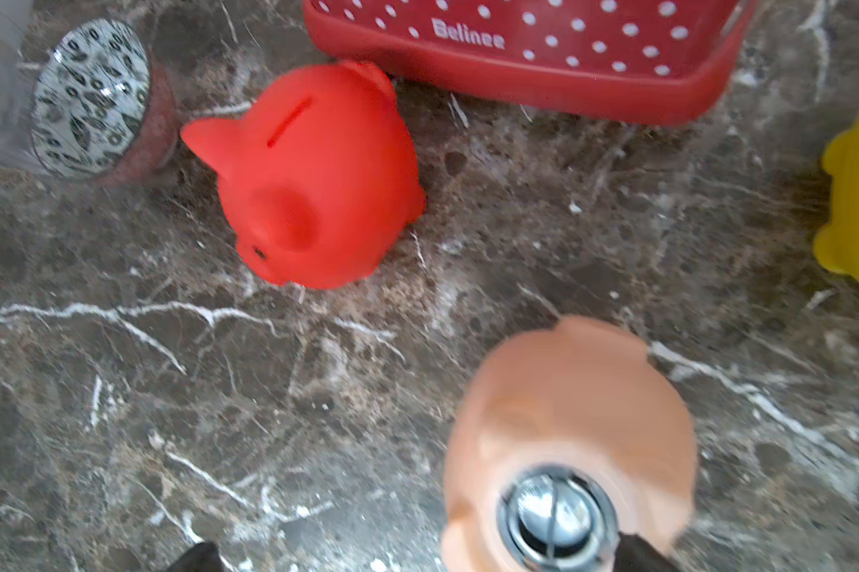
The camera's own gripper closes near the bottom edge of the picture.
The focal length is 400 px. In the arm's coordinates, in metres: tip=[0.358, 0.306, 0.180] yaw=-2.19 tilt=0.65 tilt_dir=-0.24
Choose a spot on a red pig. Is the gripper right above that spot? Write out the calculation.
Red pig: at (314, 164)
Spot straight below the gripper: (468, 489)
Gap right in the picture ≈ -0.071 m
Gap up in the picture ≈ 0.138 m
Picture right, in the arm's axes = (cos(yaw), sin(yaw)) = (cos(-2.19), sin(-2.19)) = (-0.580, -0.814)
Picture up, in the arm's axes = (-sin(yaw), cos(yaw)) = (0.814, -0.580)
Move = gap right × picture right + gap up × picture up = -0.071 × (-0.580, -0.814) + 0.138 × (0.814, -0.580) = (0.154, -0.022) m
Goal = tip + move = (0.358, 0.306) + (0.154, -0.022) = (0.512, 0.284) m
Distance to move = √(0.154² + (-0.022)²) = 0.156 m
Lined up (within 0.02 m)? 0.156 ≥ 0.02, so no
